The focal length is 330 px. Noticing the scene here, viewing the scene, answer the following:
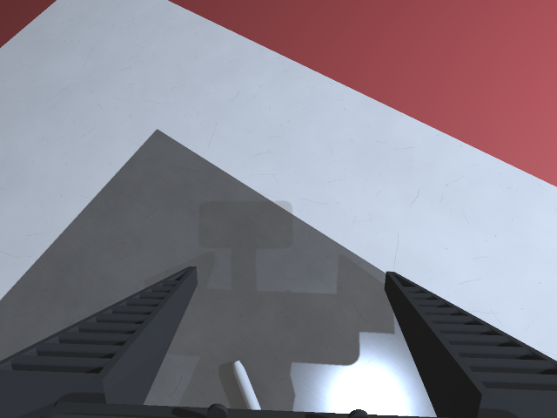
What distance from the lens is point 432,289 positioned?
284 mm

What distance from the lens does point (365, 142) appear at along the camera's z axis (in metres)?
0.344

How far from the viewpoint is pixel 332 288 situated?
0.294m

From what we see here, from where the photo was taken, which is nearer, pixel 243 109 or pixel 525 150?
pixel 243 109

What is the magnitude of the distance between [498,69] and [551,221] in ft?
4.182

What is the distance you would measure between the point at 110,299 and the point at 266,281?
0.152 meters

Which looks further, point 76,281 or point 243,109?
point 243,109

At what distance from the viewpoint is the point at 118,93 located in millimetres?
413

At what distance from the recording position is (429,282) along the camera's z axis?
11.26 inches

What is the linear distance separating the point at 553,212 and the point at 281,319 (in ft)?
0.844

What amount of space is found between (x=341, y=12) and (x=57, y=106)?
55.82 inches

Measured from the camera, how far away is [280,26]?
150.3cm

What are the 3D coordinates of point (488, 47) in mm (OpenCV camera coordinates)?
(830, -638, 1316)

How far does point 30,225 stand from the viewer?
36.0 cm

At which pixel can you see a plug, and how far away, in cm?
[245,386], 26.7 cm

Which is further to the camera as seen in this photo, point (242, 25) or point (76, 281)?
point (242, 25)

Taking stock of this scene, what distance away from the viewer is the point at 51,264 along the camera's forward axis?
33.9cm

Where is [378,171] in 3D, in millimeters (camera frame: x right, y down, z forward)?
(99, -38, 330)
